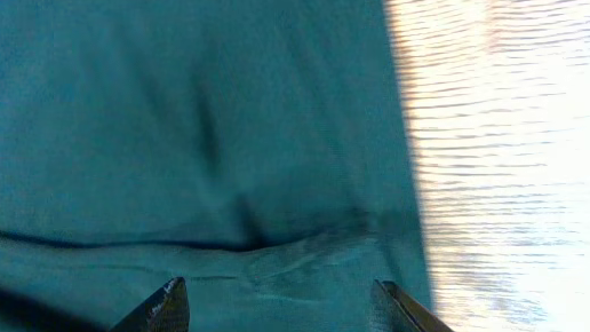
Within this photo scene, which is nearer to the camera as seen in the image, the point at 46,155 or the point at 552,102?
the point at 552,102

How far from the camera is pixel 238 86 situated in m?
0.164

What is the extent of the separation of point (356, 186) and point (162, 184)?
0.096 metres

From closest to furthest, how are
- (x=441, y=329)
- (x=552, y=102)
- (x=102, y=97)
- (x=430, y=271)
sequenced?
(x=441, y=329) → (x=552, y=102) → (x=430, y=271) → (x=102, y=97)

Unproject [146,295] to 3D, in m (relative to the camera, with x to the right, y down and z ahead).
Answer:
(-0.080, 0.070, 0.199)

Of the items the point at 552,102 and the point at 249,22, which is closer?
the point at 552,102

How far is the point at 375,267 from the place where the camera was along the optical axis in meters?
0.160

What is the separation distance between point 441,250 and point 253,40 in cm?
11.7

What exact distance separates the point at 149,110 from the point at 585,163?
0.182 meters

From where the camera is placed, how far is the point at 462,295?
0.151 meters

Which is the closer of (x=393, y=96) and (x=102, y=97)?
(x=393, y=96)

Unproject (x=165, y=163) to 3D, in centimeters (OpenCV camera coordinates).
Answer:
(-6.4, -0.1, 18.2)

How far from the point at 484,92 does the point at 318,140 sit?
6.5 cm

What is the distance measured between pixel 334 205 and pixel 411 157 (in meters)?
0.038

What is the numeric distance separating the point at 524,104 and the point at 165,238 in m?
0.170

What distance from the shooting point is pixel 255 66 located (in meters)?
0.160

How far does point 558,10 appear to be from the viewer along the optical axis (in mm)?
126

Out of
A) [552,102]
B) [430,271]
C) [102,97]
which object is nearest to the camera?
[552,102]

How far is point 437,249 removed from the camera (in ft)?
0.496

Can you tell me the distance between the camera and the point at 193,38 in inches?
6.54

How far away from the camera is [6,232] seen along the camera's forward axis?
22.4 cm

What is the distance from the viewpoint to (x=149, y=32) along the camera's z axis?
0.566 feet

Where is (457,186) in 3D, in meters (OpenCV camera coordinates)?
(0.063, 0.008, 0.145)
